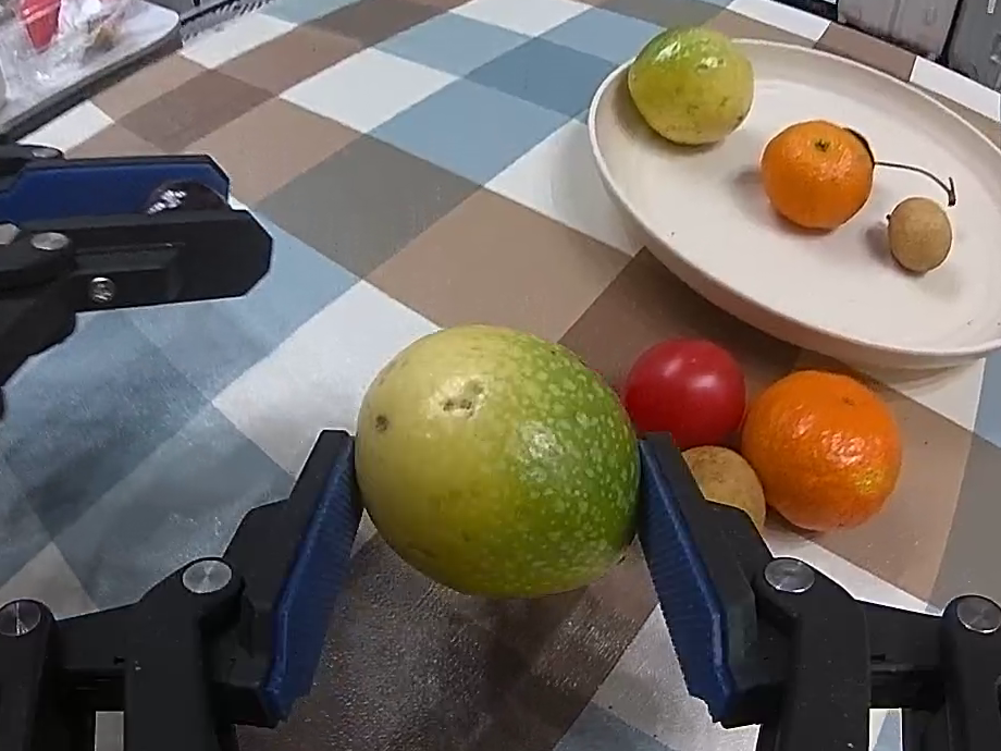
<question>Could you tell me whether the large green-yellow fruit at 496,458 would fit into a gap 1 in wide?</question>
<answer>No.</answer>
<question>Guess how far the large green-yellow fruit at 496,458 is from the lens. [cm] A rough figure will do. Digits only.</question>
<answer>10</answer>
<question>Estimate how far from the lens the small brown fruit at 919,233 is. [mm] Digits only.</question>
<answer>204</answer>
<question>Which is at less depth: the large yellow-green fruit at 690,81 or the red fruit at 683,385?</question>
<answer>red fruit</answer>
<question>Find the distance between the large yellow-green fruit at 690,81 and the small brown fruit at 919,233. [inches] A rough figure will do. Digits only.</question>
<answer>4</answer>
